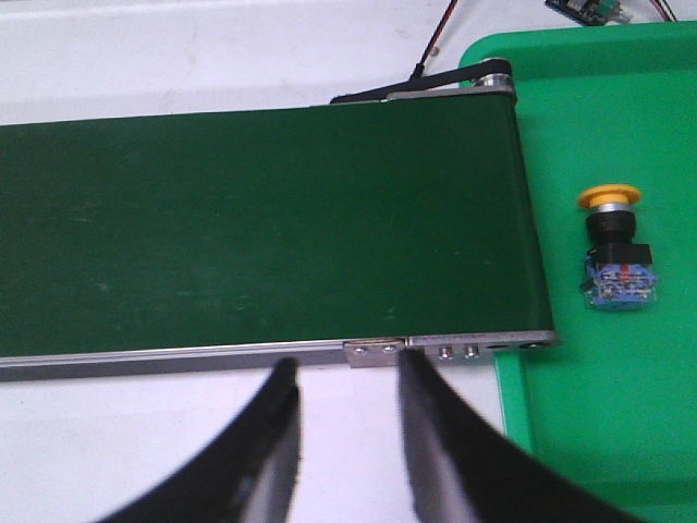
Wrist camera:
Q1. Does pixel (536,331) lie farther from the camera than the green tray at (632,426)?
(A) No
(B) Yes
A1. A

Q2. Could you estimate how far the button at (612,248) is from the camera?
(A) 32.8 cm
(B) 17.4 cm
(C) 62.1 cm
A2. A

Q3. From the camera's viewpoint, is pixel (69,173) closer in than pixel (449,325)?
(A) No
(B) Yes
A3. A

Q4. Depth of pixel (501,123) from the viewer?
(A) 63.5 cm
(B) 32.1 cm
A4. B

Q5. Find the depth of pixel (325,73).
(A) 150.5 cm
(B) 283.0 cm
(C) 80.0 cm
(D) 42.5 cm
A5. D

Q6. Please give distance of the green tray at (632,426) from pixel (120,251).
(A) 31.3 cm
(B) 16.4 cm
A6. A

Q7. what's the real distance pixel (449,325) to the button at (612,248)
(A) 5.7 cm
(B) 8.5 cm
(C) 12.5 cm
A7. C

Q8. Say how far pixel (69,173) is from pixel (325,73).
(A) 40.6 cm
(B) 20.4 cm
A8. B

